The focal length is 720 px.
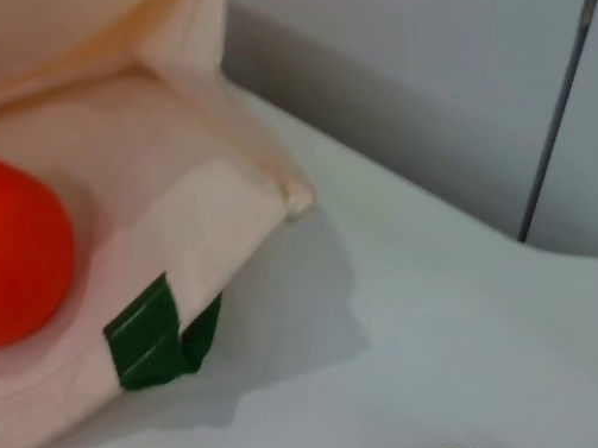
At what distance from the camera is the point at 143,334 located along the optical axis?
27.2 cm

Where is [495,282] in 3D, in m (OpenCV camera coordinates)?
(0.092, 0.027, 0.337)

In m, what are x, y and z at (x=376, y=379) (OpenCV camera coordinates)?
(0.033, 0.066, 0.308)

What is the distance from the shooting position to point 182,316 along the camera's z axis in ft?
0.905

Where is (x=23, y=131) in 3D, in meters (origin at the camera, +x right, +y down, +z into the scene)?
(-0.150, -0.051, 0.398)

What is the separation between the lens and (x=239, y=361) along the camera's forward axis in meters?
0.318

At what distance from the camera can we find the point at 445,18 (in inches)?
13.07

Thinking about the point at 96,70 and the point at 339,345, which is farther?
the point at 96,70

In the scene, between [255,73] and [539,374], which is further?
[255,73]

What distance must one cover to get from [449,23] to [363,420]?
182mm

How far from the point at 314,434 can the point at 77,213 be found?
165mm

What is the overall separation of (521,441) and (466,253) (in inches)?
3.74

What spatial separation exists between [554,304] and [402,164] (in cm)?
12.5

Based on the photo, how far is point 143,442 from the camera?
297mm

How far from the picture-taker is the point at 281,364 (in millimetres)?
315

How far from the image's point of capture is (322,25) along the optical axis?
0.395 metres

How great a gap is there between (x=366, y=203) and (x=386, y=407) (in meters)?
0.114

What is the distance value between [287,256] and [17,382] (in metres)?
0.131

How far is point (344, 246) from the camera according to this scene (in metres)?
0.356

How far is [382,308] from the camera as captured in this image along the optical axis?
33.1 cm

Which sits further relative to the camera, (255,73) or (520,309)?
(255,73)
